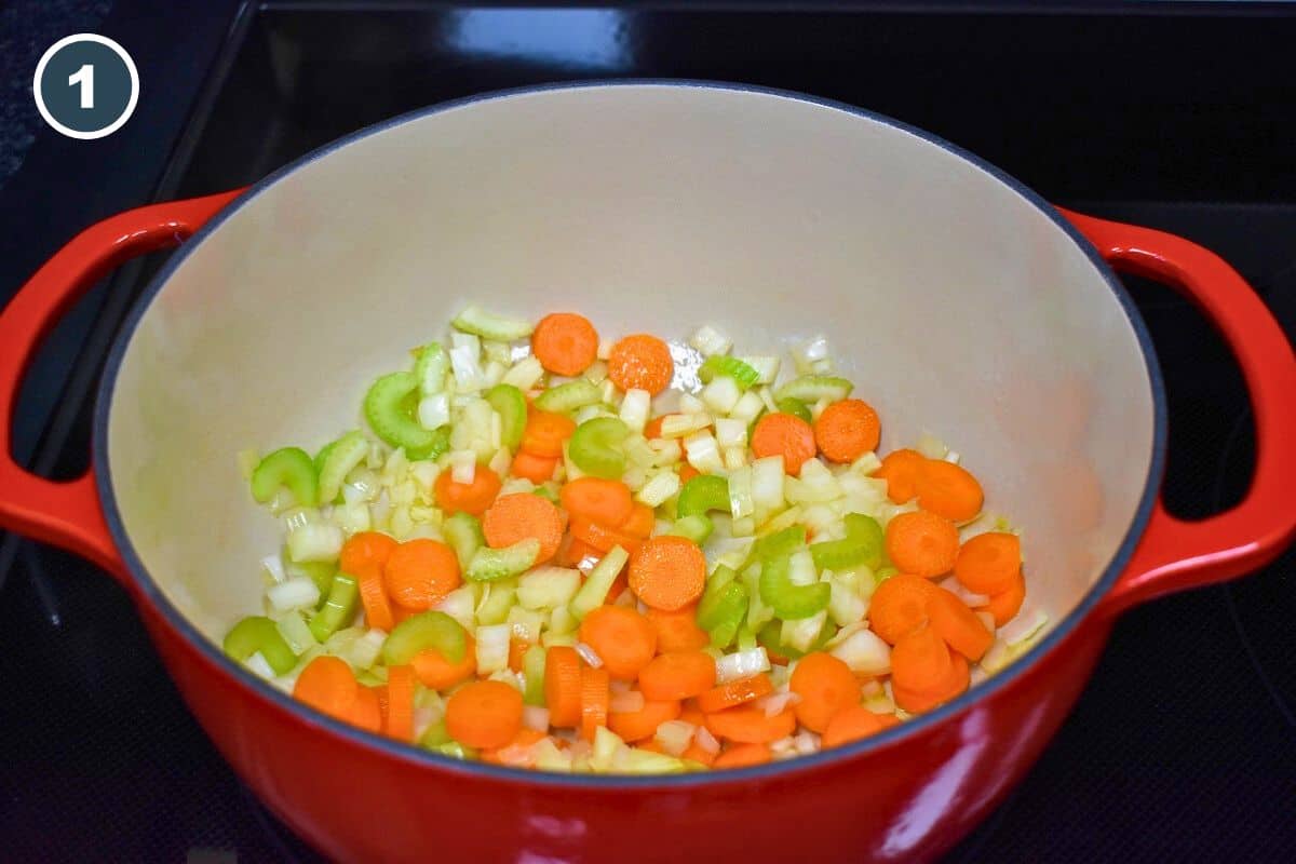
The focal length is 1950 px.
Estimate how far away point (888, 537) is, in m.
0.58
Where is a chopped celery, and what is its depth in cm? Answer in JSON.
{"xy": [426, 638], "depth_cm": 54.8}
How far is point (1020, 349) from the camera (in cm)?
56.6
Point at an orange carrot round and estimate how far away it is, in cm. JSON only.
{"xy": [751, 725], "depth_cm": 53.1}
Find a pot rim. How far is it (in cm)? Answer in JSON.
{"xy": [566, 778], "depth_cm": 41.5}
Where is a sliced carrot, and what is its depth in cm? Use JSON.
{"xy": [823, 689], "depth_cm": 53.7}
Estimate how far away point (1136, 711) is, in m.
0.55
